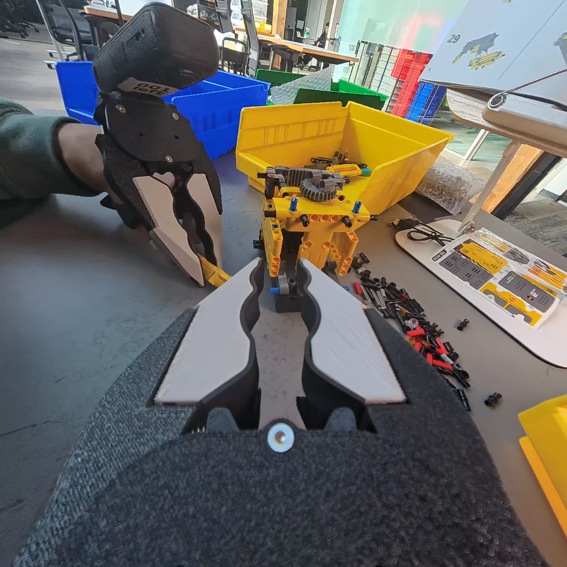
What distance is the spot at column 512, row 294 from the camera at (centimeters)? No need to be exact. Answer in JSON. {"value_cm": 28}
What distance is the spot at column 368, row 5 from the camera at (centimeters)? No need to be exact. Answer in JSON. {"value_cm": 411}
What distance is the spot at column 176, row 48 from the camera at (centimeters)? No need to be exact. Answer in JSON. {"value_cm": 14}
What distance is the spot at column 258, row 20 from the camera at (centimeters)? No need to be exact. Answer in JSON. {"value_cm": 393}
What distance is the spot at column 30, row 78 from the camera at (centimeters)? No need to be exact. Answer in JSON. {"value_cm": 282}
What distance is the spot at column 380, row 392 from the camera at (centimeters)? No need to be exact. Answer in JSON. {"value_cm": 6}
